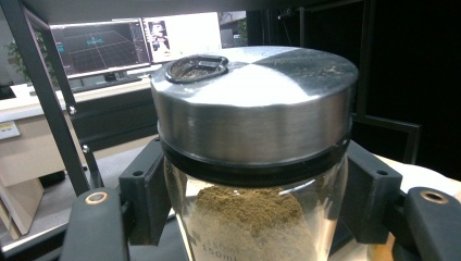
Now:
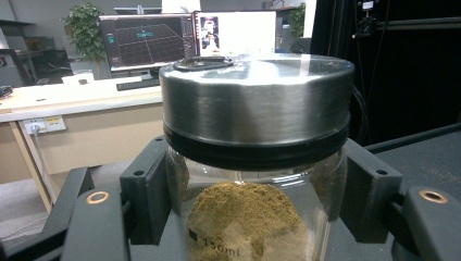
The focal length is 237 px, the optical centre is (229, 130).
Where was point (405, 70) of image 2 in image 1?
[323, 38]
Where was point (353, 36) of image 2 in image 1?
[279, 17]
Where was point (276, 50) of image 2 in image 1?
[223, 47]
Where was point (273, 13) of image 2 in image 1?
[214, 14]
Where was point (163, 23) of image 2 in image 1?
[112, 30]
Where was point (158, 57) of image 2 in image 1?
[111, 62]
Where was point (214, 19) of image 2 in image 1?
[161, 22]
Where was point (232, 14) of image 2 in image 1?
[177, 17]
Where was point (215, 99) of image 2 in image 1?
moved
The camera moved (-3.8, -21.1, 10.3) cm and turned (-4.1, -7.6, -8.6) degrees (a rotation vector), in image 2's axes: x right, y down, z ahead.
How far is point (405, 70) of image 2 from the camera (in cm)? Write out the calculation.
Match in image 1: (323, 38)
Lens distortion: small
With the camera's turn undone = (323, 38) rotated by (4.1, 7.6, 8.6) degrees = (381, 30)
Parallax in y = 30 - 70 = -40 px
Pixels from centre = 30 - 130 = -100 px
Depth = (focal length * move down - pixels from centre * move ahead) / parallax = (237 * (-21.1) - (-100) * 10.3) / (-40) = (-5000.7 - (-1030)) / (-40) = -3970.7 / (-40) = 99.3 cm
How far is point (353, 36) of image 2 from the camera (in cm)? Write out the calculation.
Match in image 1: (279, 17)
Lens distortion: small
With the camera's turn undone = (279, 17) rotated by (4.1, 7.6, 8.6) degrees = (335, 2)
Parallax in y = 2 - 36 = -34 px
Pixels from centre = 2 - 130 = -128 px
Depth = (focal length * move down - pixels from centre * move ahead) / parallax = (237 * (-21.1) - (-128) * 10.3) / (-34) = (-5000.7 - (-1318.4)) / (-34) = -3682.3 / (-34) = 108.3 cm
